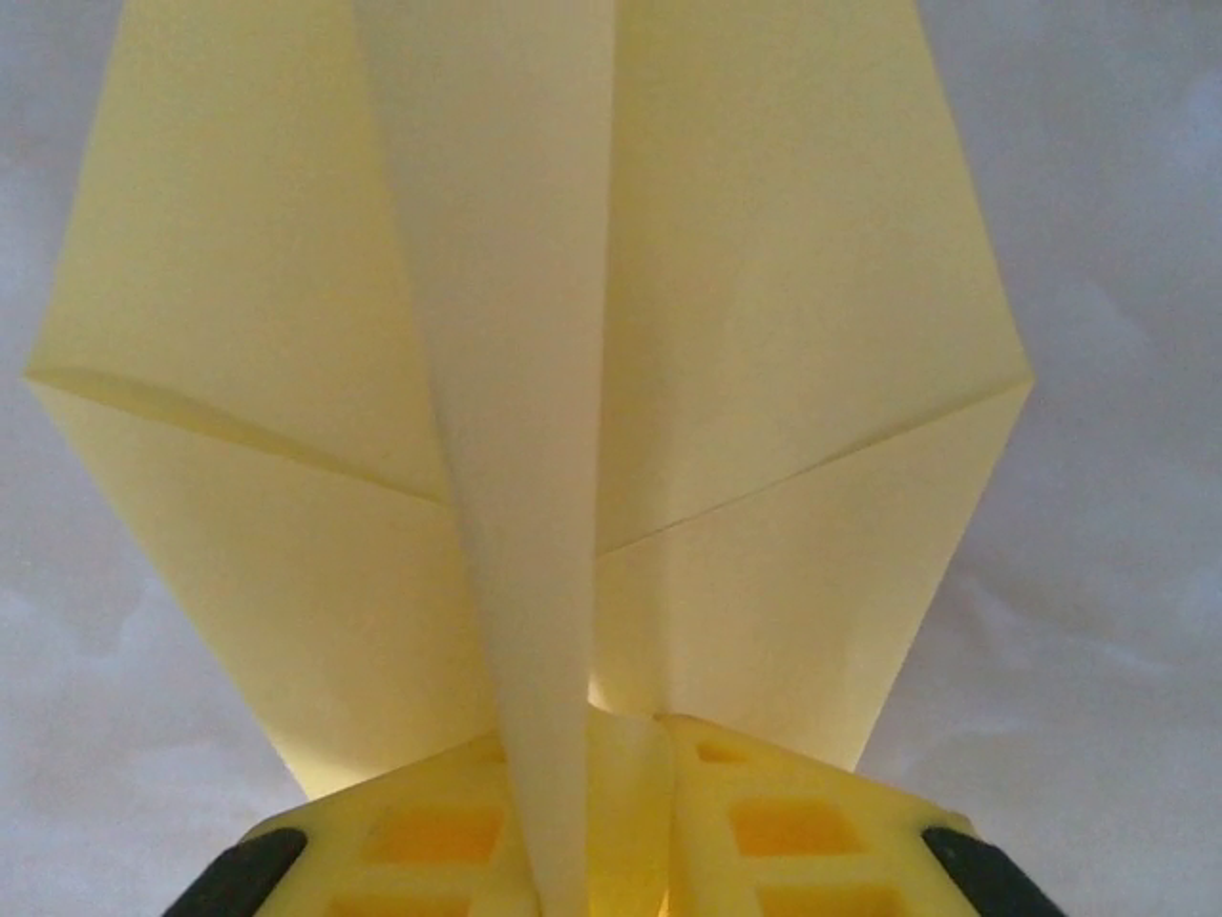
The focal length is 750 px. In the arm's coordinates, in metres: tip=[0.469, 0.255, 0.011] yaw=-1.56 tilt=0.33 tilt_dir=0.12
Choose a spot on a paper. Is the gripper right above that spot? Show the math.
Paper: at (646, 476)
Going straight down, the gripper lands at: (616, 750)
Offset right in the picture ≈ 0.004 m
Offset up in the picture ≈ 0.036 m
Picture right, in the arm's axes = (cos(yaw), sin(yaw)) = (cos(-1.56), sin(-1.56)) = (0.011, -1.000)
Picture up, in the arm's axes = (-sin(yaw), cos(yaw)) = (1.000, 0.011)
Move = offset right × picture right + offset up × picture up = 0.004 × (0.011, -1.000) + 0.036 × (1.000, 0.011) = (0.036, -0.004) m
New position = tip + move = (0.469, 0.255) + (0.036, -0.004) = (0.505, 0.251) m
Length of the move = √(0.036² + (-0.004)²) = 0.036 m
Lined up (within 0.02 m)? 0.036 ≥ 0.02, so no
